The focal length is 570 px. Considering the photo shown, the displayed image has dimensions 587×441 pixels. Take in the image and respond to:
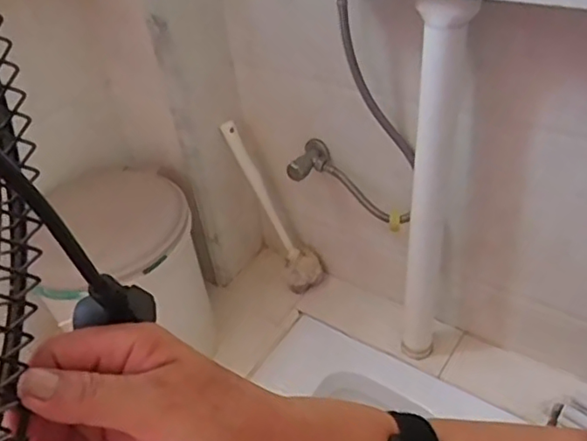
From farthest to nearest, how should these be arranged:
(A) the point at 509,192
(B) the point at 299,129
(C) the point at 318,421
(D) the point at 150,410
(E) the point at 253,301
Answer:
(E) the point at 253,301 → (B) the point at 299,129 → (A) the point at 509,192 → (C) the point at 318,421 → (D) the point at 150,410

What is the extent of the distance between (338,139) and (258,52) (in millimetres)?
201

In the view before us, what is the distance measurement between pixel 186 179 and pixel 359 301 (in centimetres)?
39.1

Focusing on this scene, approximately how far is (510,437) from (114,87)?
2.769ft

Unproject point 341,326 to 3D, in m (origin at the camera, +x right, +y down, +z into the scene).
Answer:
(0.090, 0.196, 1.056)

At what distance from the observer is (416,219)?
2.903 feet

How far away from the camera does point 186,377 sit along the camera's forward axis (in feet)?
0.80

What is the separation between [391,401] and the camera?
948 mm

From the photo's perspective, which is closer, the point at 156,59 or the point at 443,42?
the point at 443,42

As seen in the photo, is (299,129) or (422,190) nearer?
(422,190)

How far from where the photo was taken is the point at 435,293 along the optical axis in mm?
970

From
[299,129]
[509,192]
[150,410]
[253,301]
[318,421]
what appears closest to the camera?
[150,410]

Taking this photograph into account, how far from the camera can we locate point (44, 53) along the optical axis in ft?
3.38

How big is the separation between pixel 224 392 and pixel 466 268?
727 millimetres

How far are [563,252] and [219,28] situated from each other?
2.093ft

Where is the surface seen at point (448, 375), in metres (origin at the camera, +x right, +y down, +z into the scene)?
(0.256, 0.256, 0.945)

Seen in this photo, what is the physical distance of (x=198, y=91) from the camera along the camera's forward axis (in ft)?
3.40

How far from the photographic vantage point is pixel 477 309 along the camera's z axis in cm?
94.7

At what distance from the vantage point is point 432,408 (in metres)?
0.92

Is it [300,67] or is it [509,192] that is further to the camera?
[300,67]

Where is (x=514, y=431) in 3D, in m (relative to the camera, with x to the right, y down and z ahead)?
(0.123, 0.117, 0.317)

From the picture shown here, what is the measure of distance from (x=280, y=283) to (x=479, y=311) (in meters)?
0.39

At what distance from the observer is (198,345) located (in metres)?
1.00
